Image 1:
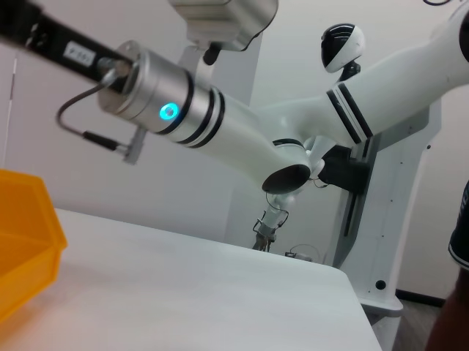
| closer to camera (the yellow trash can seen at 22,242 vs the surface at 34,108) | the yellow trash can seen at 22,242 |
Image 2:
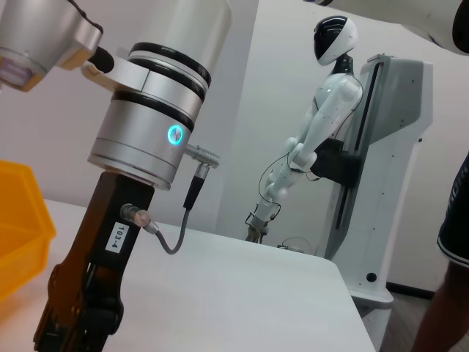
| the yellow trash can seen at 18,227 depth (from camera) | 43 cm |
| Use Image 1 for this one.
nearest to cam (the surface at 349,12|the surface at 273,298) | the surface at 273,298 |
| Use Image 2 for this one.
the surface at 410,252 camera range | 292 cm |
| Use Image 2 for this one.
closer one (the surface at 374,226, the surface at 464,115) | the surface at 374,226 |
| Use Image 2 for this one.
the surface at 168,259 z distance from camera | 59 cm |
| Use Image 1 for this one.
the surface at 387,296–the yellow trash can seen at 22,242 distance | 187 cm |
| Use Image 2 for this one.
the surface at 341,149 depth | 200 cm |
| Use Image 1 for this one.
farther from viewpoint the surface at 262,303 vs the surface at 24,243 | the surface at 262,303 |
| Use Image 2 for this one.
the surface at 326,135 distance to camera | 183 cm |
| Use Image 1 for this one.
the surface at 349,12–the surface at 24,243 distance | 253 cm |
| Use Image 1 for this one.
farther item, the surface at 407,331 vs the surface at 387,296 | the surface at 407,331 |
